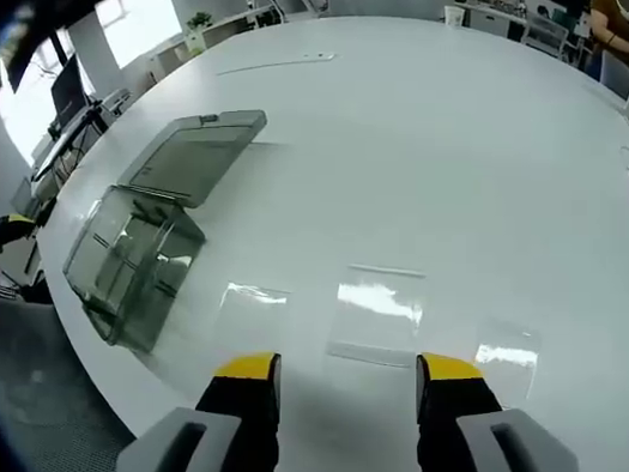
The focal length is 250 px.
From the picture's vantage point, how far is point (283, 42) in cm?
55.2

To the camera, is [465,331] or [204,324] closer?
[465,331]

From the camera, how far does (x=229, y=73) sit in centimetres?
46.6

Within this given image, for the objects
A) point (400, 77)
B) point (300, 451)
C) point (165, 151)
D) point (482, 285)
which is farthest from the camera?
point (400, 77)

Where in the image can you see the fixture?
(135, 260)

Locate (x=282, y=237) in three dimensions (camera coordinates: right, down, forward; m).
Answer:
(-0.024, 0.001, 0.185)

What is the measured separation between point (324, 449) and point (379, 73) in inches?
17.15

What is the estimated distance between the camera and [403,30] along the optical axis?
1.651 ft

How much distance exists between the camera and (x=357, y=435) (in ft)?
0.34

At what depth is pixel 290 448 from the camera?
10.6 centimetres

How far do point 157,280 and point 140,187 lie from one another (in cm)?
13.8

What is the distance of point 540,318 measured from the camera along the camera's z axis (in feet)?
0.36

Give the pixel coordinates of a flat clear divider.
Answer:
(376, 313)

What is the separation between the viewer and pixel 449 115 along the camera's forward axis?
9.20 inches

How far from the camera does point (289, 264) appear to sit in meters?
0.17

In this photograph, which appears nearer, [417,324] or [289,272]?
[417,324]

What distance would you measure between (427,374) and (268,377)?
2.31 inches

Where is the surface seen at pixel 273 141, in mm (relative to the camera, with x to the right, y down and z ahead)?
(-45, -100, 255)

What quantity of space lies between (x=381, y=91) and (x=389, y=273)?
9.88 inches
